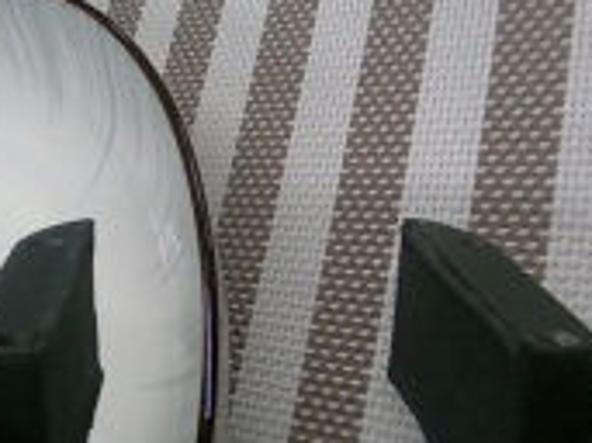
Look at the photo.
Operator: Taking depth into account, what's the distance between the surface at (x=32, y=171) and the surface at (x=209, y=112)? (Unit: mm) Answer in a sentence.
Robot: They're about 42 millimeters apart.
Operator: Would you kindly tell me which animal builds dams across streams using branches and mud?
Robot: Beavers build dams across streams using branches and mud.
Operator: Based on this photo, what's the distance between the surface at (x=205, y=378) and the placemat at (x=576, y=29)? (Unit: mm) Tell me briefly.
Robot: About 79 millimeters, straight-line.
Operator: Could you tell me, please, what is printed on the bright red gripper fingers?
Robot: The gripper fingers are dark, not red.
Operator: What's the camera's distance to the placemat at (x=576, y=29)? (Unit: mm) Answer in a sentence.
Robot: That's 123 millimeters.
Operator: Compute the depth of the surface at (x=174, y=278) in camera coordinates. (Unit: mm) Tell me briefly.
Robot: 135 millimeters.
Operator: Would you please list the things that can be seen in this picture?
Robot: In view are a whitish dish with a dark rim, a striped woven mat or cloth, and two dark gripper fingers.
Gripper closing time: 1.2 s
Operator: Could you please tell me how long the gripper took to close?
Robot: The gripper took 1.2 s to close.
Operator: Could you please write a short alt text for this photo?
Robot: A close-up from a gripper camera shows part of a pale, dark-rimmed dish on a striped woven surface.
